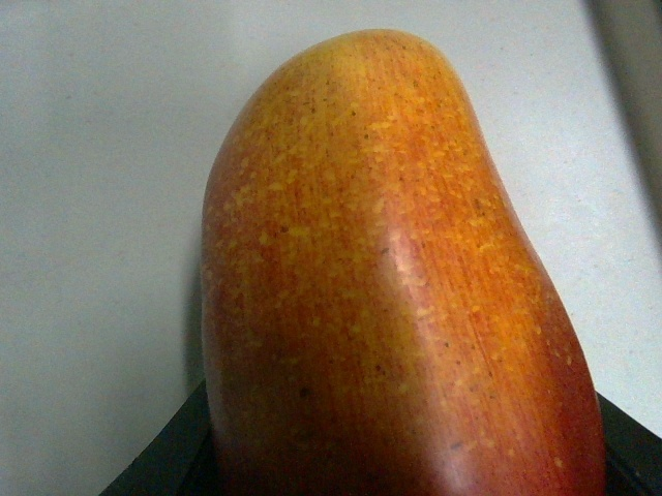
<question>Point 30,259 and point 565,283: distance? (Unit: metres) Just the number.</question>
<answer>0.141</answer>
<question>How far back from the lens is point 408,401? (Unit: metres) Just the number.</question>
<answer>0.052</answer>
<question>If you stretched a string from point 408,401 straight to point 640,189, how long would it be? (Unit: metres) Just the number.</question>
<answer>0.095</answer>
<question>Where along the depth axis is point 128,179, counting from the camera? (Unit: metres) Just the number.</question>
<answer>0.114</answer>
<question>Camera-to-point 223,111 range? (Unit: metres) Just the number.</question>
<answer>0.116</answer>
<question>Point 640,189 is how far from the camera? (Unit: metres) Just the number.</question>
<answer>0.107</answer>
<question>In this picture, how far from the camera is point 30,259? (Unit: metres) Just the number.</question>
<answer>0.112</answer>
<question>How far from point 128,179 is point 151,370? (Unit: metres) Just the number.</question>
<answer>0.052</answer>
